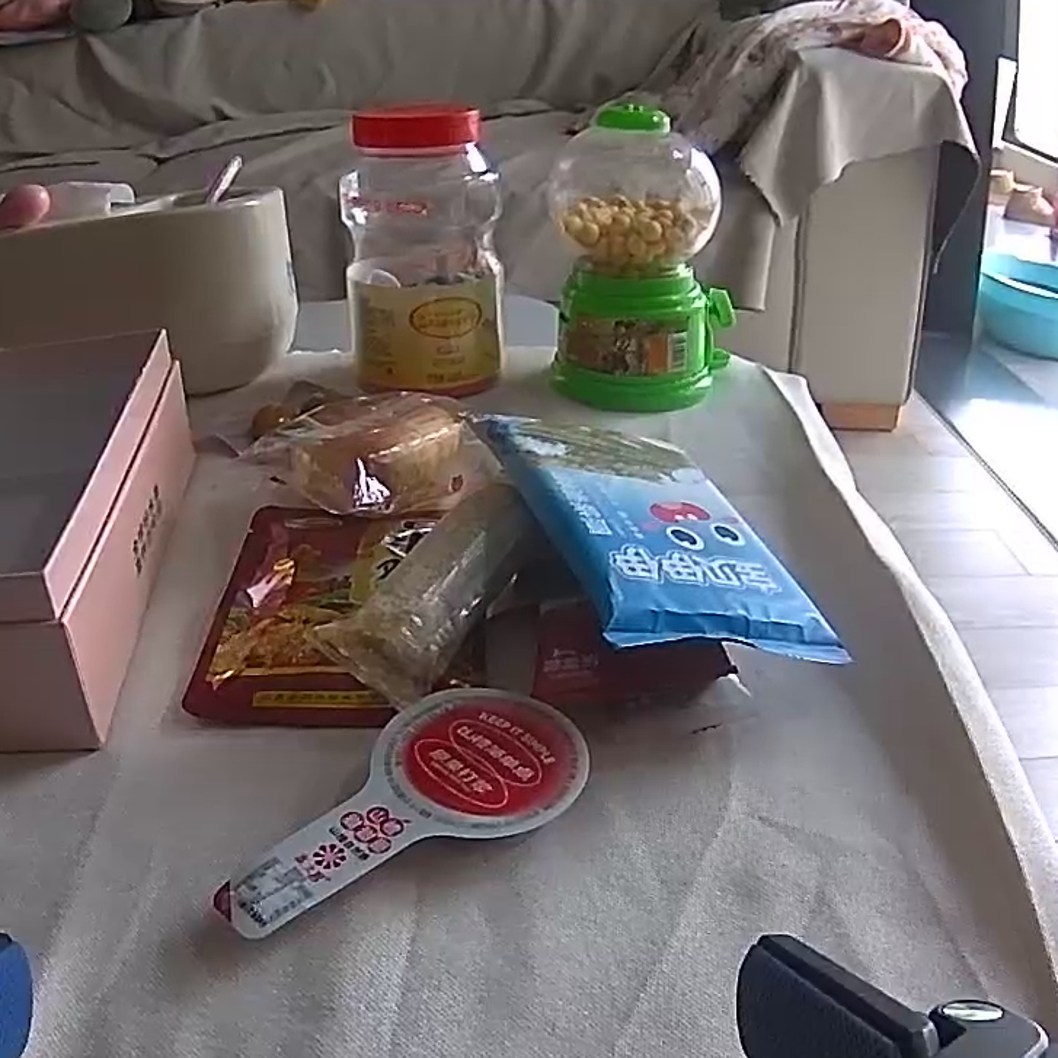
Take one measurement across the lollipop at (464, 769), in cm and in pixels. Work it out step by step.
Actual span ≈ 9.3 cm
Endpoints: (272, 846), (575, 725)
Span in the image = √((575 - 272)² + (846 - 725)²) = 326 px
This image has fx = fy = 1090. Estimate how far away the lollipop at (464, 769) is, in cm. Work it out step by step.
Depth = focal length × actual span / span in the image = 1090 × 9.3 / 326 = 31.1 cm
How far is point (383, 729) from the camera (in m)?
0.341
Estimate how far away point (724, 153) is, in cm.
149.5
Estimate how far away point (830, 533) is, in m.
0.409
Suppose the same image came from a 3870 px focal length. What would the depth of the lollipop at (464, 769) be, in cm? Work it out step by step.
Depth = focal length × actual span / span in the image = 3870 × 9.3 / 326 = 110.4 cm
